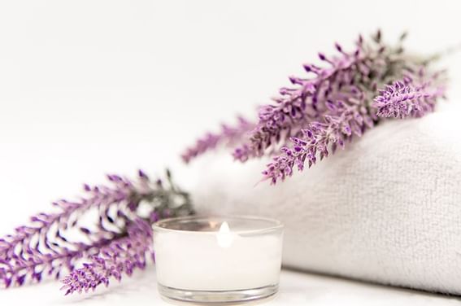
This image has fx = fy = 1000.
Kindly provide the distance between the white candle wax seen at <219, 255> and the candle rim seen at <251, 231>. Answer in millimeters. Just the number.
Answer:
16
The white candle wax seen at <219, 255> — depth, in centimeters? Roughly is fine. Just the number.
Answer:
40
